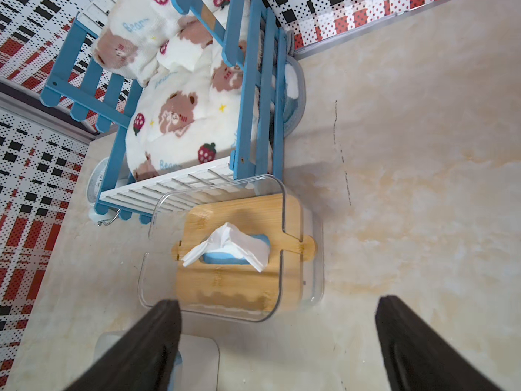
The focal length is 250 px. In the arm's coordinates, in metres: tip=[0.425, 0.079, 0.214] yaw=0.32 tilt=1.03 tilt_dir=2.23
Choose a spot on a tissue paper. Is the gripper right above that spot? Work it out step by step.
Tissue paper: at (226, 240)
Where the gripper would land: (372, 316)
Gap right in the picture ≈ -0.114 m
Gap up in the picture ≈ 0.063 m
Picture right, in the arm's axes = (cos(yaw), sin(yaw)) = (cos(0.32), sin(0.32)) = (0.949, 0.315)
Picture up, in the arm's axes = (-sin(yaw), cos(yaw)) = (-0.315, 0.949)
Move = gap right × picture right + gap up × picture up = -0.114 × (0.949, 0.315) + 0.063 × (-0.315, 0.949) = (-0.128, 0.024) m
New position = tip + move = (0.425, 0.079) + (-0.128, 0.024) = (0.297, 0.103) m
Distance to move = √((-0.128)² + 0.024²) = 0.130 m
Lined up (within 0.02 m)? 0.130 ≥ 0.02, so no
